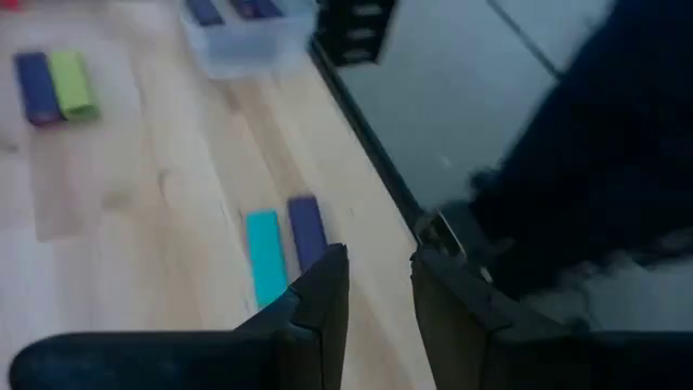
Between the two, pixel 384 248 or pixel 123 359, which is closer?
pixel 123 359

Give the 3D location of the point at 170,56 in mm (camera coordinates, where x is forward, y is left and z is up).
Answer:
(363, 187, 148)

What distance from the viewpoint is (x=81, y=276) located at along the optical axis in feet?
0.813

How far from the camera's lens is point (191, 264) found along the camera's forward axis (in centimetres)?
26.6

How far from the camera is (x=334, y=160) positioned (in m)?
0.337

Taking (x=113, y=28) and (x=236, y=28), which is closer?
(x=236, y=28)

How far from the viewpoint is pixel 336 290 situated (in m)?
0.074

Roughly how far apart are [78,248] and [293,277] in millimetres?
160

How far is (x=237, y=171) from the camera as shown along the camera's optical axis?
0.312 m

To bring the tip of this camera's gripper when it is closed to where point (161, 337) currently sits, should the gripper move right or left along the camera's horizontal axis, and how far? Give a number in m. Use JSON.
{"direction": "left", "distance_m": 0.029}

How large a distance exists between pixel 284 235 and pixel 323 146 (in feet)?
0.332

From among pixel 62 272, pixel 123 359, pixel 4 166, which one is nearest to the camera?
pixel 123 359

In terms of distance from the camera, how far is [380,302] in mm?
279

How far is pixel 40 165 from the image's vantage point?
28.1 centimetres

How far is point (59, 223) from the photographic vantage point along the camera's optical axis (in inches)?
10.32

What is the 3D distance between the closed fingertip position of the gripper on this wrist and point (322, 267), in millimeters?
28

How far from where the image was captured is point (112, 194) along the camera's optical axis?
28.1 cm

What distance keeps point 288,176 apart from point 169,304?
0.140m

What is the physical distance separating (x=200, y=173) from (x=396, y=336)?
212 millimetres

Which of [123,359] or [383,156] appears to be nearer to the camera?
[123,359]

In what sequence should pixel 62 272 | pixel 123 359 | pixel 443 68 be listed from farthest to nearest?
pixel 443 68 > pixel 62 272 > pixel 123 359

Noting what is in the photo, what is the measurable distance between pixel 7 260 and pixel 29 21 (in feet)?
0.852

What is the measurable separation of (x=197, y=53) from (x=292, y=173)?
166 millimetres

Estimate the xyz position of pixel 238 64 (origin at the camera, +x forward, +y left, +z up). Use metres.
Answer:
(0.358, 0.114, 0.138)

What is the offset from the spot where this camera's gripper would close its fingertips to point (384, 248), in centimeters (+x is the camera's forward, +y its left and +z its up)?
(19.3, -2.0, -2.4)

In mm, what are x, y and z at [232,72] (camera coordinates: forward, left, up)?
(365, 123, 132)

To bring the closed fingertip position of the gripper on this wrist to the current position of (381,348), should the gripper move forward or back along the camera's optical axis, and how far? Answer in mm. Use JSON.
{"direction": "forward", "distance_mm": 153}
